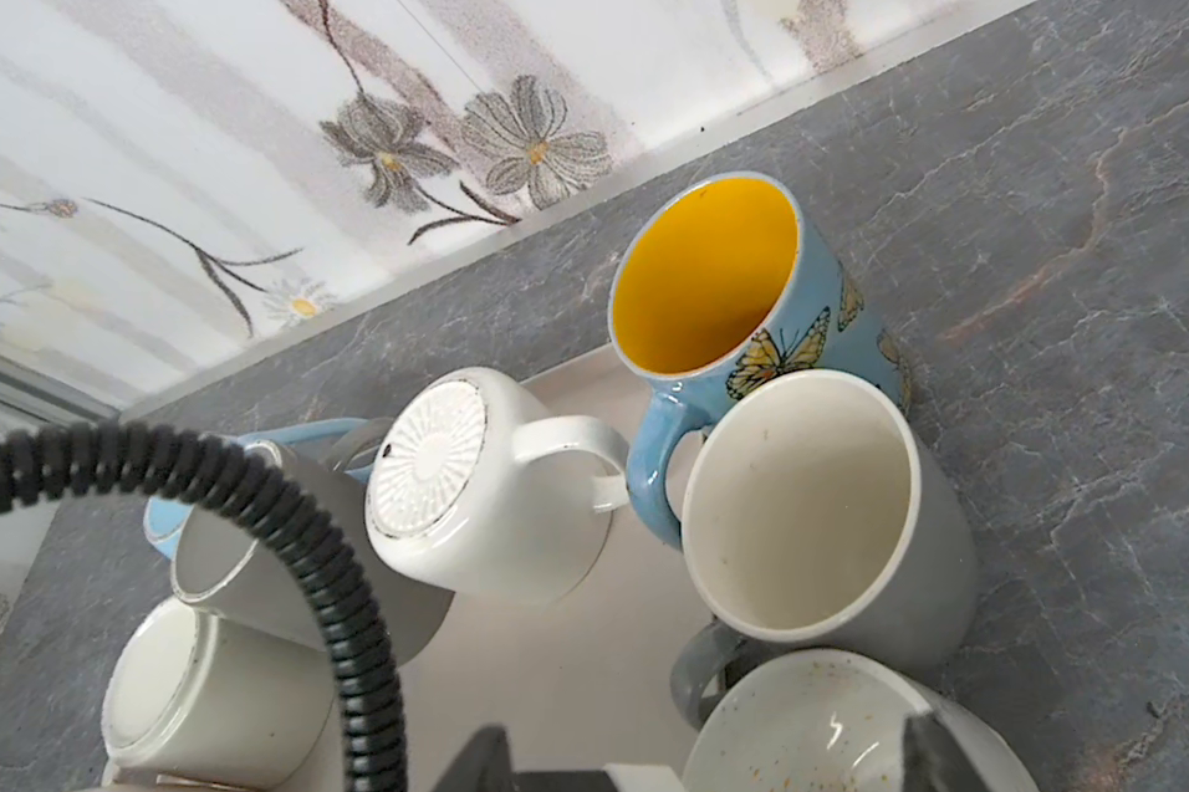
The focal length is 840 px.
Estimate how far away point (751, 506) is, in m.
0.294
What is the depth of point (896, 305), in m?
0.401
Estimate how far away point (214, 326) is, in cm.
76.0
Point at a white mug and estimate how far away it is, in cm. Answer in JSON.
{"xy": [496, 481], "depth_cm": 36.1}
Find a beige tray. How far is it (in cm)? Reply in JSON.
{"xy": [555, 673], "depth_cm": 39.8}
